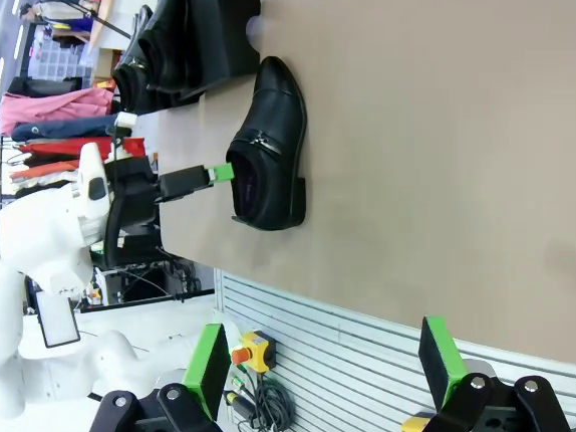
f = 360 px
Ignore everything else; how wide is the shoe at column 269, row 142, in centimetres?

10.3 cm.

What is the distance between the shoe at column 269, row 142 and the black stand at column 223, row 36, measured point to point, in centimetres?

22.8 cm.

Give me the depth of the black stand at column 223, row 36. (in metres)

0.543 m.

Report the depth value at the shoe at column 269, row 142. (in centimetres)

49.5 cm.

